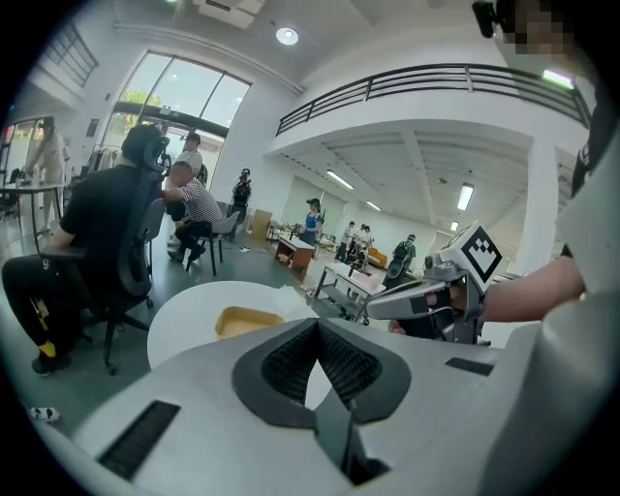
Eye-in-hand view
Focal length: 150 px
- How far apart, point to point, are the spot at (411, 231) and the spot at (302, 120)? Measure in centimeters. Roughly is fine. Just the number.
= 516
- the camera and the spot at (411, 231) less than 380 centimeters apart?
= no
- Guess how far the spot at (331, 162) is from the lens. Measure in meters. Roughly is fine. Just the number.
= 3.58
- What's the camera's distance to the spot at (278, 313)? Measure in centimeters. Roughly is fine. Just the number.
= 45
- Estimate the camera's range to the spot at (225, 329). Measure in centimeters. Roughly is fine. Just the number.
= 30
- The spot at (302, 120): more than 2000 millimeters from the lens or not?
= yes
